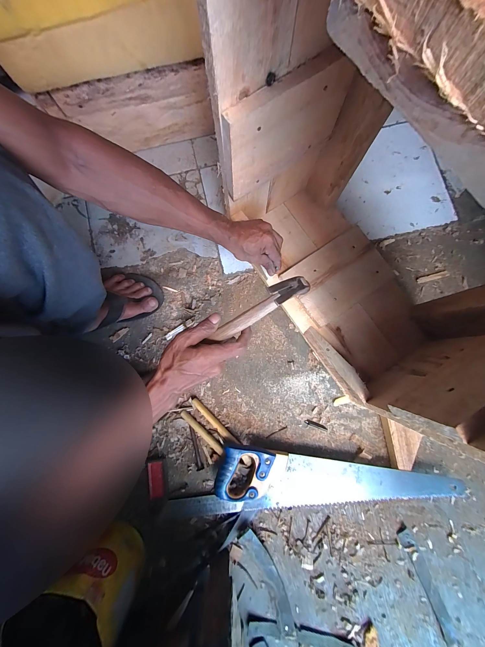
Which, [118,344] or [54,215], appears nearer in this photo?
[54,215]

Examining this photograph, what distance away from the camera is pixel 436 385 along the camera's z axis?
1.055ft

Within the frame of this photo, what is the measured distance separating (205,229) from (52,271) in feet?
0.751

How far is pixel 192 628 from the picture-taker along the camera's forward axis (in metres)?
0.447

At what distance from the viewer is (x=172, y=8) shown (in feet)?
1.286

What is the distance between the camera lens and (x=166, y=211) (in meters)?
0.357

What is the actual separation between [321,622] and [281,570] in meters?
0.109

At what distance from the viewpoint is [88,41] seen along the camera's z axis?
0.400 meters

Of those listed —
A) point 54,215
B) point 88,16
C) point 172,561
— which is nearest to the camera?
point 54,215

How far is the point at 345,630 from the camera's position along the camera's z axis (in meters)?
0.456

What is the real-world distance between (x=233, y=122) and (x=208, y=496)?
0.636 m

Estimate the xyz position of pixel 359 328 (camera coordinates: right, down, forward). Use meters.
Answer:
(0.263, 0.011, 0.539)

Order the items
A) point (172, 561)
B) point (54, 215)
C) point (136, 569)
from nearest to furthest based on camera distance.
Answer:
point (54, 215) < point (136, 569) < point (172, 561)

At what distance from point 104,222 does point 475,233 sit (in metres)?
0.922

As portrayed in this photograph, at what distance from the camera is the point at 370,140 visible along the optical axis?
389 mm

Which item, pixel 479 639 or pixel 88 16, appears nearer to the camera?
pixel 88 16

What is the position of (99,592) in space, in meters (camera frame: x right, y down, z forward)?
(-0.220, 0.415, 0.370)

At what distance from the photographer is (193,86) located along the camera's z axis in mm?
511

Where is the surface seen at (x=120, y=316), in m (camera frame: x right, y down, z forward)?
(-0.274, -0.015, 0.539)

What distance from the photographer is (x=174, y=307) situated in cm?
58.0

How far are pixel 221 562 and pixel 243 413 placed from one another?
0.274 metres

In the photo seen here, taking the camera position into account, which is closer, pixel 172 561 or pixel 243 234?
pixel 243 234

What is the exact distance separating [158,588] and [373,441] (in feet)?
1.762
